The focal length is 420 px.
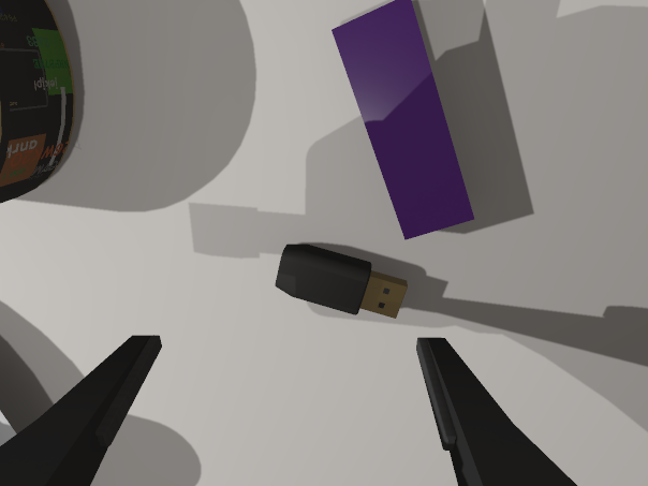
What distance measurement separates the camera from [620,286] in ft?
0.411

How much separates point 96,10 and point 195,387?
0.436 feet

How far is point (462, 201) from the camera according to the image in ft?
0.369

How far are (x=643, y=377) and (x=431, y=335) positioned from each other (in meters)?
0.067

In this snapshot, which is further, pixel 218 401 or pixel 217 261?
pixel 218 401

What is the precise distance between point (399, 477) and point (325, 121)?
141mm

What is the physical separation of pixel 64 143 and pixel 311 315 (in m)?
0.095

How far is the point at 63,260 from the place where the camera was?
6.01 inches

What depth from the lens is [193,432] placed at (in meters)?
0.177

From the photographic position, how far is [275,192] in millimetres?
130

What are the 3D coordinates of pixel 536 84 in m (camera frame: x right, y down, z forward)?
(0.055, -0.041, 0.108)

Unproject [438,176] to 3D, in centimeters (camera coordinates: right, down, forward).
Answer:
(3.0, -1.8, 11.1)

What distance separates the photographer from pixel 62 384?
0.584ft

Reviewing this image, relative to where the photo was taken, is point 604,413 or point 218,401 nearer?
point 604,413

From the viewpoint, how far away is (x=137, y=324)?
159mm

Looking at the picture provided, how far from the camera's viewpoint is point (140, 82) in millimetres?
124
